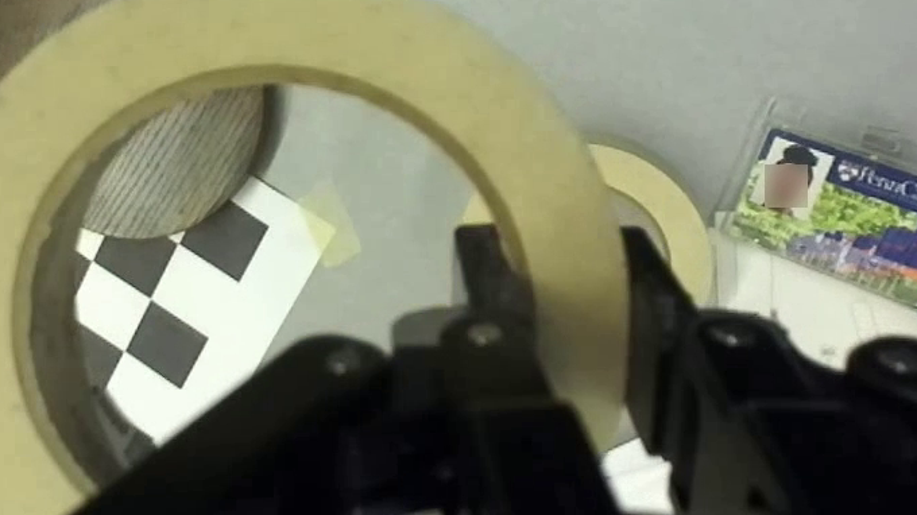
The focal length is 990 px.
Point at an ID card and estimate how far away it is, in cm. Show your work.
Location: (842, 212)
Edge pixels: (829, 273), (874, 159)
Size in the image = √((874 − 829)² + (273 − 159)²) = 123 px
Physical size ≈ 5.5 cm
Distance = focal length × physical size / size in the image = 990 × 5.5 / 123 = 44.3 cm
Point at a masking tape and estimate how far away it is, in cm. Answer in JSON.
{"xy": [243, 26], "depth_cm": 14.9}
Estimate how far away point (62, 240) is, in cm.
16.2
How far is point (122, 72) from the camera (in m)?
0.15
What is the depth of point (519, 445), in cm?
9.7
